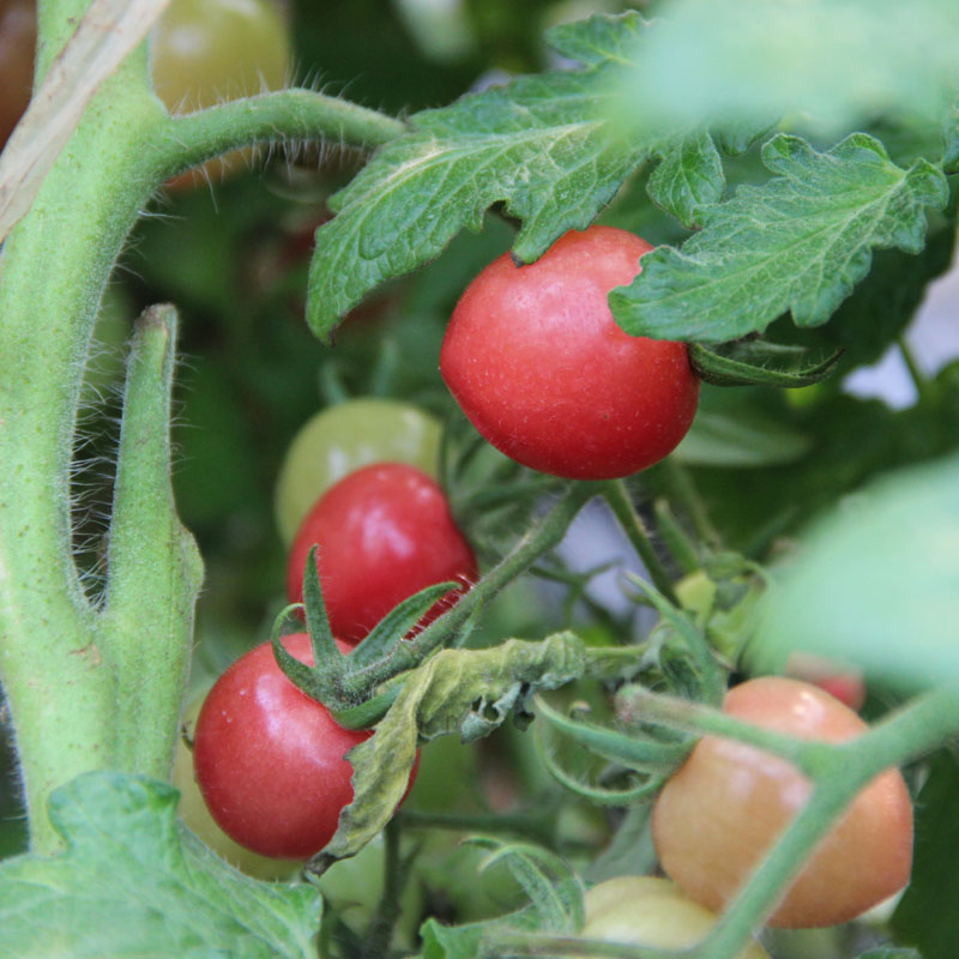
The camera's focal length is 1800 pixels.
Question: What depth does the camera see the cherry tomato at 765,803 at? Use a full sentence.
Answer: Measured from the camera, the cherry tomato at 765,803 is 18.9 centimeters away.

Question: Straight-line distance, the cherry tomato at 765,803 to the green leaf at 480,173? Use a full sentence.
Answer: The distance from the cherry tomato at 765,803 to the green leaf at 480,173 is 7.7 centimeters.

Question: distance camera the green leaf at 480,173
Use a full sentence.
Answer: From the lens, the green leaf at 480,173 is about 20.5 centimeters away.

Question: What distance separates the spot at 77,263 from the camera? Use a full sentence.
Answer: The spot at 77,263 appears at a camera distance of 20.5 centimeters.

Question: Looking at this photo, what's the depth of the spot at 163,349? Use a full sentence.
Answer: Measured from the camera, the spot at 163,349 is 21.0 centimeters away.

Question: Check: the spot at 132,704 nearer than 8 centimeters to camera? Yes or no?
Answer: No.

